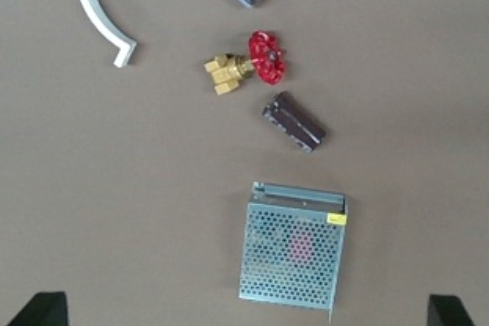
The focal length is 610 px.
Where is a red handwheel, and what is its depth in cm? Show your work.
Location: (265, 46)
Edge pixels: (255, 31), (279, 81)
Size in pixels = sqrt((279 - 255)^2 + (81 - 31)^2) = 55 px
Actual size ≈ 5.2 cm
Distance from the camera = focal length * actual size / size in pixels = 610 * 5.2 / 55 = 57.7 cm
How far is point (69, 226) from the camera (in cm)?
66.7
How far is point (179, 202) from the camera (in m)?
0.65
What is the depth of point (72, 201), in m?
0.66
